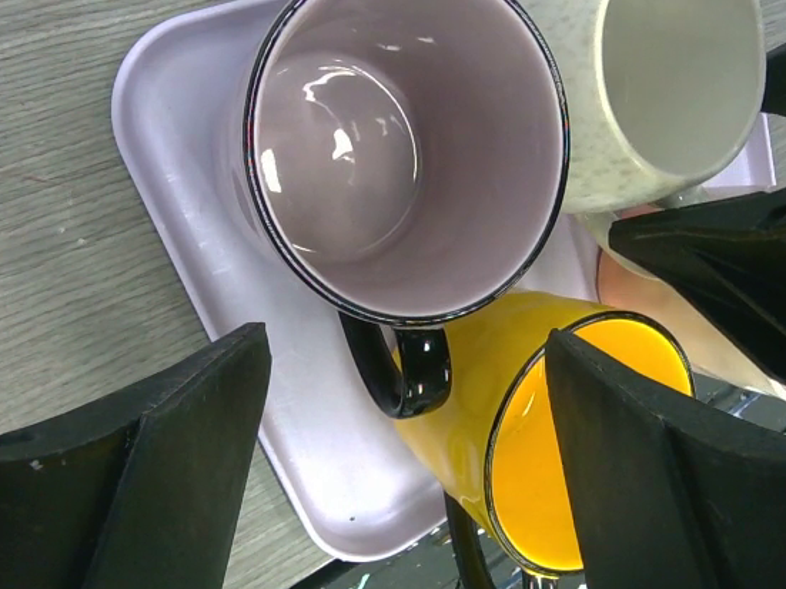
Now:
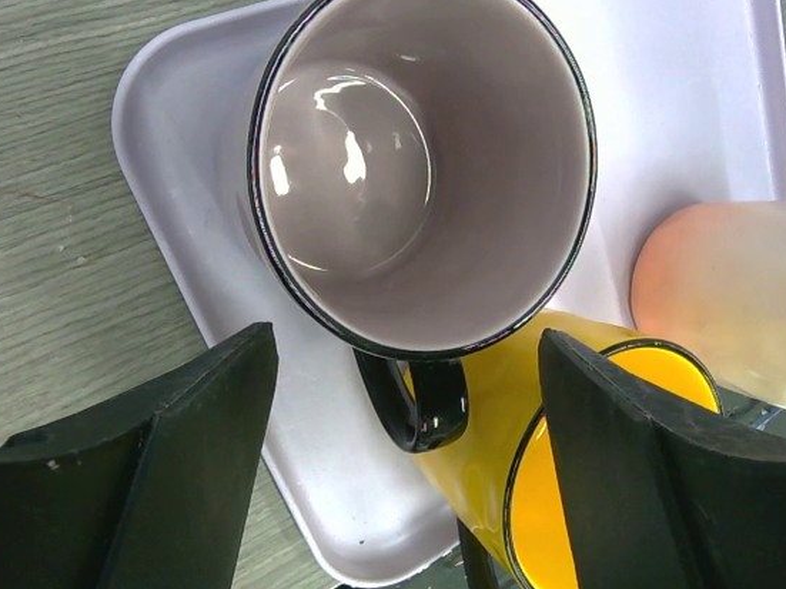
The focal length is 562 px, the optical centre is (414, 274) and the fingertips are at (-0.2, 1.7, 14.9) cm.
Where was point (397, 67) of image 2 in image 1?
[381, 57]
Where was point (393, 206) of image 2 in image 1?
[381, 190]
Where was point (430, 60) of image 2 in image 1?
[412, 49]
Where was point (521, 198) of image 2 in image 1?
[499, 177]
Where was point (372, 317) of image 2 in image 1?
[362, 288]
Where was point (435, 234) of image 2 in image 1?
[422, 216]
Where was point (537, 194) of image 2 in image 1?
[513, 172]
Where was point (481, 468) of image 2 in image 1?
[465, 439]
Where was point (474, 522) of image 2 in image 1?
[460, 493]
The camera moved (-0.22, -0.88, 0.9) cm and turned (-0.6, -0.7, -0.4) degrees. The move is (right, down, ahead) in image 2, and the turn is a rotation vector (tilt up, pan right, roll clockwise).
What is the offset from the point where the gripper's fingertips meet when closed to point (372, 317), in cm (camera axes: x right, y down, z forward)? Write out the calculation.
Match in image 1: (362, 288)
Lens distortion: small
Corrected for the turn = (362, 288) rotated by (0.6, 0.7, 0.4) degrees = (369, 282)
Parallax in y = 282 − 317 = -35 px
Pixels from centre = 282 − 274 = 8 px
Depth = (focal length × move down − pixels from centre × move ahead) / parallax = (562 × (-0.88) − 8 × 0.9) / (-35) = (-494.56 − 7.2) / (-35) = -501.76 / (-35) = 14.3 cm
Right of the camera = (x − centre x) × depth / focal length = (372 − 414) × 14.3 / 562 = -1.1 cm
Down from the camera = (y − centre y) × depth / focal length = (317 − 274) × 14.3 / 562 = 1.1 cm
Offset = (right, down, depth) − fingertips = (-1.1, 1.1, 14.3) − (-0.2, 1.7, 14.9) = (-0.9, -0.6, -0.6) cm
Between the fingers? yes
